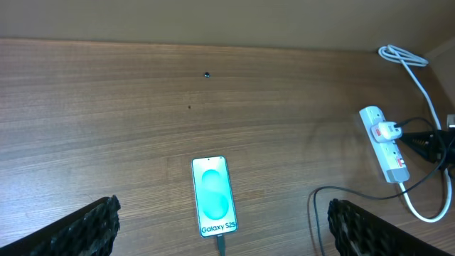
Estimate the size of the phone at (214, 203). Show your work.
Actual size ≈ 14.2 cm
Opposite edges: (208, 157), (219, 233)
Size in pixels = √((219 − 208)² + (233 − 157)²) = 77 px
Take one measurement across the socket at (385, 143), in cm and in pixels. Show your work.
Actual size ≈ 5.7 cm
Opposite edges: (374, 149), (394, 140)
Size in pixels = √((394 − 374)² + (149 − 140)²) = 22 px
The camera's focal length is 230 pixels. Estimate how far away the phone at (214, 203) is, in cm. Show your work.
Distance from the camera = focal length × actual size / size in pixels = 230 × 14.2 / 77 = 42.4 cm
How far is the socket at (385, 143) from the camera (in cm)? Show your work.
Distance from the camera = focal length × actual size / size in pixels = 230 × 5.7 / 22 = 59.6 cm
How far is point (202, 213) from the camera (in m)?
0.423
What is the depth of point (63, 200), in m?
0.378
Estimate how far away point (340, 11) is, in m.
0.564
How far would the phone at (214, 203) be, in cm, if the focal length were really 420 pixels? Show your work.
Distance from the camera = focal length × actual size / size in pixels = 420 × 14.2 / 77 = 77.5 cm
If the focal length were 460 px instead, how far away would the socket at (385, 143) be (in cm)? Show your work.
Distance from the camera = focal length × actual size / size in pixels = 460 × 5.7 / 22 = 119.2 cm
